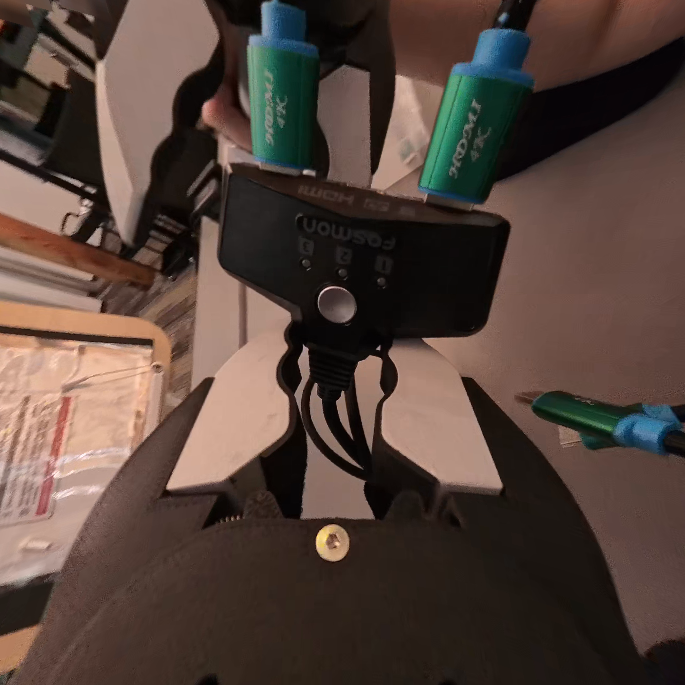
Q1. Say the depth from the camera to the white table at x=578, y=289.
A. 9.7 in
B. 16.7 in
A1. A. 9.7 in

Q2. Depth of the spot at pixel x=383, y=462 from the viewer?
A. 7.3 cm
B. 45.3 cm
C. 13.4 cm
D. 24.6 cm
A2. A. 7.3 cm

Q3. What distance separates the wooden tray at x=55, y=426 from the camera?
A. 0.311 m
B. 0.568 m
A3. A. 0.311 m

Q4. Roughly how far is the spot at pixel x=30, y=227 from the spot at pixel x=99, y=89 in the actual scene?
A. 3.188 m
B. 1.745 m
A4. A. 3.188 m

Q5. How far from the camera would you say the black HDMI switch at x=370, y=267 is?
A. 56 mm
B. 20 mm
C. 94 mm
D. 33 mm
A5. C. 94 mm

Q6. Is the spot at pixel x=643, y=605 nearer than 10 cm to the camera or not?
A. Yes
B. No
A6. B. No

